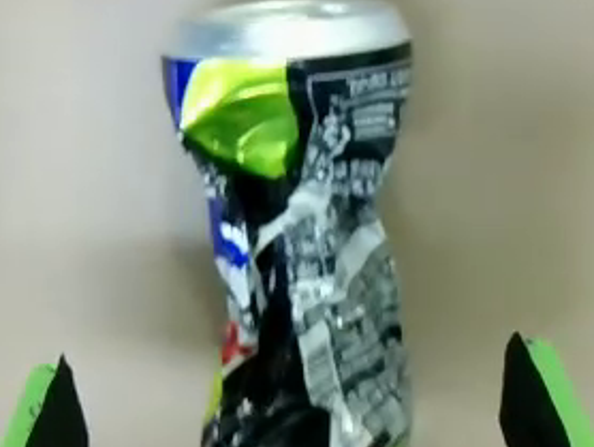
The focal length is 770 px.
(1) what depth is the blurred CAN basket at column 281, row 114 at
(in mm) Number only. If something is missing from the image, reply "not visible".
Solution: not visible
